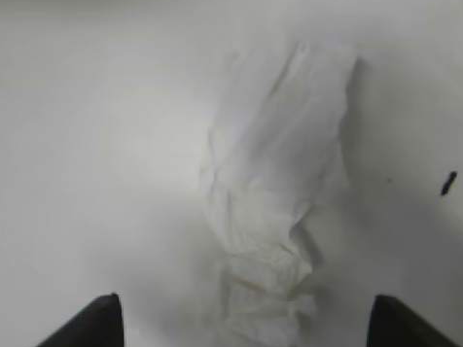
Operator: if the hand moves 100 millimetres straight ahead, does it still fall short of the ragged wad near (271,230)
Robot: no
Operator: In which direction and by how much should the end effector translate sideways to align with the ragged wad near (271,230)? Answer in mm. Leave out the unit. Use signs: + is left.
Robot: -12
